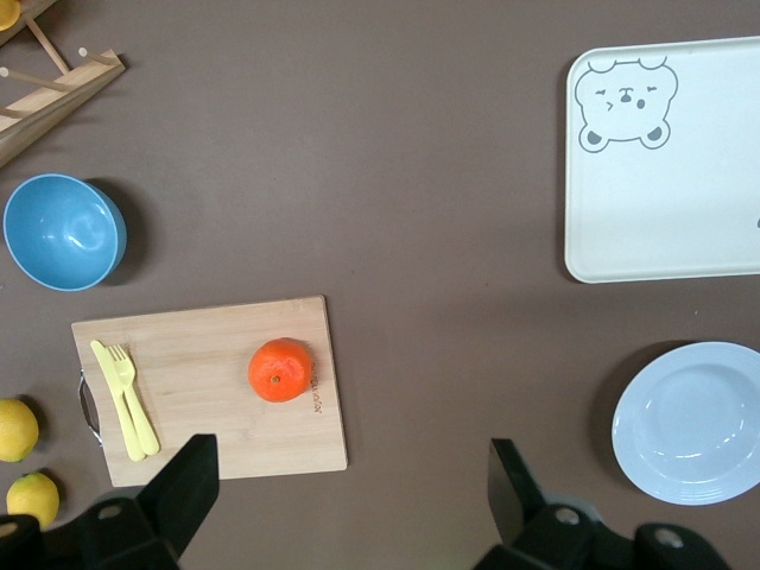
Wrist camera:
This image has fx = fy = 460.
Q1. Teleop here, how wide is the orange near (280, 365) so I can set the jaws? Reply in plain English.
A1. A gripper closing on the orange near (280, 365) needs an opening of about 71 mm.

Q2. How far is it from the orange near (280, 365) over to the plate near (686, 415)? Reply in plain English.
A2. The estimated distance from the plate near (686, 415) to the orange near (280, 365) is 522 mm.

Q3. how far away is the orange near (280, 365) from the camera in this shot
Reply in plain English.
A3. The orange near (280, 365) appears at a camera distance of 529 mm.

